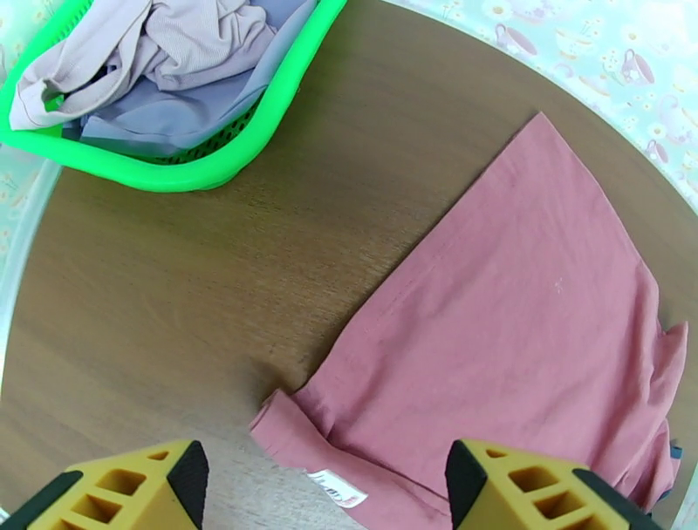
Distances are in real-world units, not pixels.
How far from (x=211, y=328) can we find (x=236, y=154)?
13.4cm

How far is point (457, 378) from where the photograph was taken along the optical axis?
0.915ft

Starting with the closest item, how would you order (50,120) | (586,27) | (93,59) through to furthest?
(50,120)
(93,59)
(586,27)

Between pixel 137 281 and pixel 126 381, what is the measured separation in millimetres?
81

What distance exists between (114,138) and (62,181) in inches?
4.91

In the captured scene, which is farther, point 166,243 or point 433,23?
point 433,23

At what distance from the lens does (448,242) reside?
0.969 ft

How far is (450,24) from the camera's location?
0.344 metres

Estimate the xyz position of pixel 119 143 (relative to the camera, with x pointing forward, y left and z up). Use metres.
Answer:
(0.203, 0.143, 0.088)

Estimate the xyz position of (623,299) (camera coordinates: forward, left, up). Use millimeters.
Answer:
(316, -335, -29)

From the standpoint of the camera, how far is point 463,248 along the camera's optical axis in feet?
0.972

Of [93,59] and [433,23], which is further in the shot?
[433,23]

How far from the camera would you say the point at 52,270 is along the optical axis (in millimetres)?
250

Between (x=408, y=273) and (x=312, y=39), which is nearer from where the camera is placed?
(x=312, y=39)

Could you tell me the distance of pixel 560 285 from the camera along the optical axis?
30.5 centimetres

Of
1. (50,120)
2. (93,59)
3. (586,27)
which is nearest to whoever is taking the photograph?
(50,120)

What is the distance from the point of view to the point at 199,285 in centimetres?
26.6

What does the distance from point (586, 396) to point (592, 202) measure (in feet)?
0.699

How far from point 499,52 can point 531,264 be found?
0.264 m

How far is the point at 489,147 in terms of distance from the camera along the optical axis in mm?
317

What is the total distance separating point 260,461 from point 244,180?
0.724ft

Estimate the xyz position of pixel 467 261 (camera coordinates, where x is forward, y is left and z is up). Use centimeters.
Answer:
(29.5, -11.3, 1.1)

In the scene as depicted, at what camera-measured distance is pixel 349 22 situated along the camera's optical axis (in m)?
0.323
